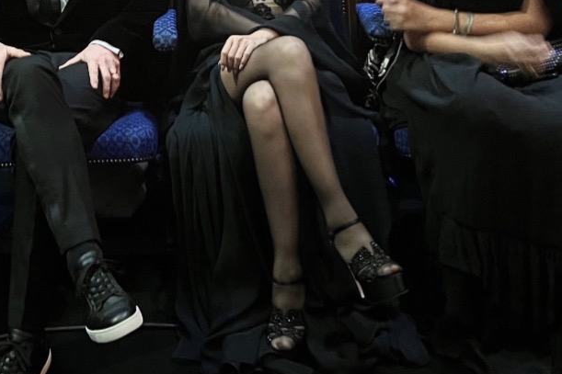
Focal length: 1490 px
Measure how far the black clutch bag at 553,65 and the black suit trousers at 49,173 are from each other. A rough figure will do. As the crow flies, the black clutch bag at 553,65 to the black suit trousers at 49,173 is 4 feet.
